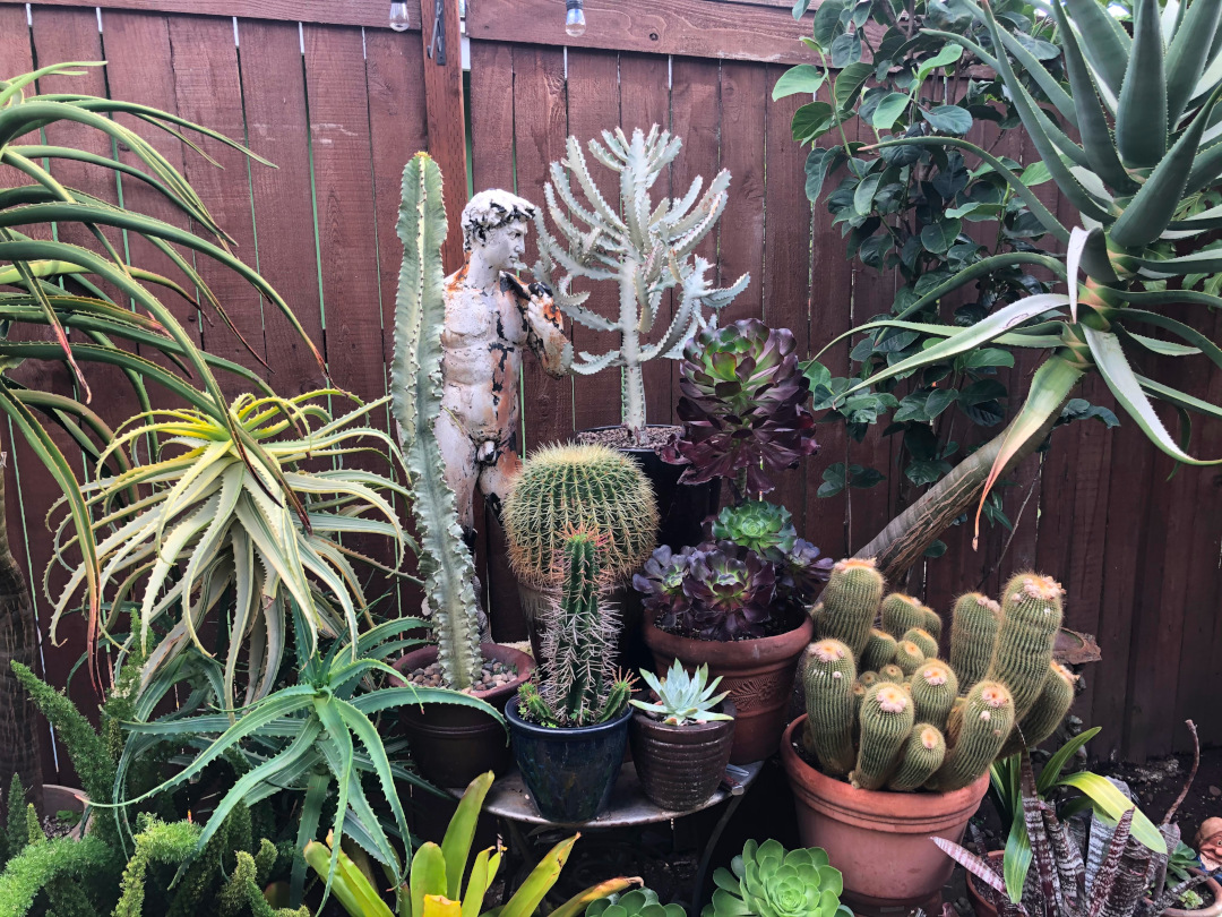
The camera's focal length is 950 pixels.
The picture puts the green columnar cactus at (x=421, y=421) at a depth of 1.33 m.
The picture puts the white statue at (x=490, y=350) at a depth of 1.58 m.
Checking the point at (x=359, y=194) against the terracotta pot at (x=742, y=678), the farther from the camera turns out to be the point at (x=359, y=194).
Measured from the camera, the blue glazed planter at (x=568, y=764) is 1.21 m away.
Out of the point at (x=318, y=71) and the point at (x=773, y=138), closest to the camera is the point at (x=318, y=71).
